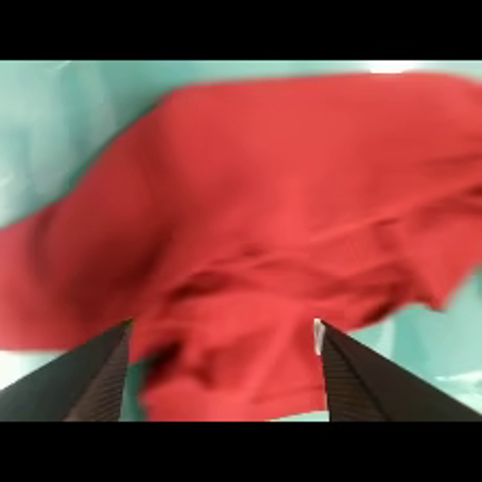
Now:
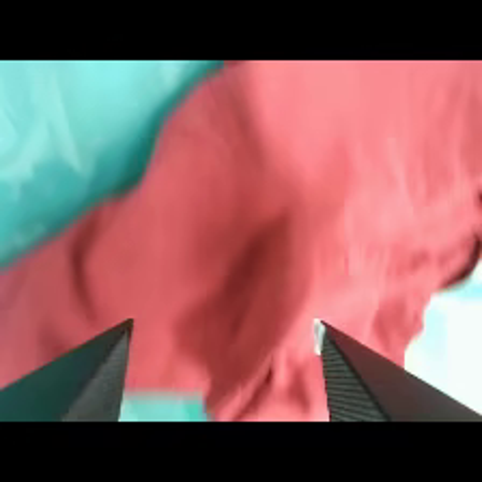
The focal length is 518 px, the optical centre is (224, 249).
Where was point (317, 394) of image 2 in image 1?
[221, 376]
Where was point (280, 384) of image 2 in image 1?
[189, 360]
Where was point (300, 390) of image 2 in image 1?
[206, 369]
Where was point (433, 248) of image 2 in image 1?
[345, 274]
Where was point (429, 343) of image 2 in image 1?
hidden
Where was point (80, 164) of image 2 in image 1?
[42, 161]
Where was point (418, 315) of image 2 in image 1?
hidden
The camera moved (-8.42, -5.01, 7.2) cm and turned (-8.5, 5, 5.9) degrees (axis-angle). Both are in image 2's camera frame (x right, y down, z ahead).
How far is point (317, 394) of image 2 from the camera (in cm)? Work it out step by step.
In image 1: (221, 376)
Lens distortion: small
With the camera's turn undone = (221, 376) rotated by (8.5, -5, -5.9) degrees = (185, 299)
Shift in x = 185 - 317 = -132 px
Pixels from centre = 185 - 224 = -39 px
Depth = (focal length × move right - pixels from centre × move ahead) / shift = (518 × (-8.42) - (-39) × 7.2) / (-132) = (-4361.56 - (-280.8)) / (-132) = -4080.76 / (-132) = 30.9 cm
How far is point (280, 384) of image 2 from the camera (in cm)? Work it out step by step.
In image 1: (189, 360)
Lens distortion: small
With the camera's turn undone = (189, 360) rotated by (8.5, -5, -5.9) degrees = (152, 288)
Shift in x = 152 - 280 = -128 px
Pixels from centre = 152 - 224 = -72 px
Depth = (focal length × move right - pixels from centre × move ahead) / shift = (518 × (-8.42) - (-72) × 7.2) / (-128) = (-4361.56 - (-518.4)) / (-128) = -3843.16 / (-128) = 30.0 cm
